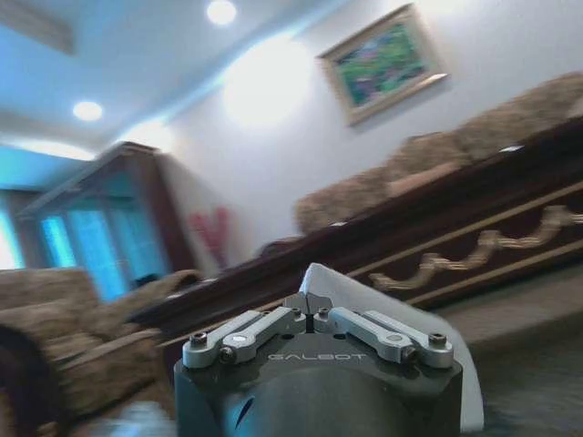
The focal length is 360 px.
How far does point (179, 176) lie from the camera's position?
11.318 feet

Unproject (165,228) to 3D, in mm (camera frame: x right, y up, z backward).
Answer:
(-1090, -66, -3178)

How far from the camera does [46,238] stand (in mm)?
3648

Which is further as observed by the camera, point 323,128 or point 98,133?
point 98,133

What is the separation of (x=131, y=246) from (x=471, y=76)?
3076 millimetres

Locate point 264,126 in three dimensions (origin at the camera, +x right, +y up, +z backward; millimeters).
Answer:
(-202, 839, -3131)

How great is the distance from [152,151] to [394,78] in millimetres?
2282

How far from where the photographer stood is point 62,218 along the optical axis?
346.5 cm

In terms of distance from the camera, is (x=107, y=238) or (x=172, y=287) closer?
(x=172, y=287)

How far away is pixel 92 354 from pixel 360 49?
2.731 meters

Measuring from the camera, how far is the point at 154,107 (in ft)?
11.586

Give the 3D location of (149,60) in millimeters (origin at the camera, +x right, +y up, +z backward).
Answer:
(-1156, 1354, -2970)

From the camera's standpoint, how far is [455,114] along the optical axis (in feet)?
8.483

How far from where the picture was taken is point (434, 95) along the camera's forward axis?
103.87 inches

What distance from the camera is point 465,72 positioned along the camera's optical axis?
256.4 centimetres

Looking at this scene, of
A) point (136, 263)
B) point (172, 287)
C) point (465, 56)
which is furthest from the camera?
point (136, 263)

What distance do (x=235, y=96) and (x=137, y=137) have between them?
3.855 feet

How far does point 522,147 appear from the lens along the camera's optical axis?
1.961 ft

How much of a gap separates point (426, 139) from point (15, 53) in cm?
287.7

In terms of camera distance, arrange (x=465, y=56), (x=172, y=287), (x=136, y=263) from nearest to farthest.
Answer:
(x=172, y=287) → (x=465, y=56) → (x=136, y=263)

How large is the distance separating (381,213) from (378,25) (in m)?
2.631

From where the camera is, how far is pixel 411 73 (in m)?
2.687

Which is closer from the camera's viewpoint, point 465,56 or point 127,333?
point 127,333
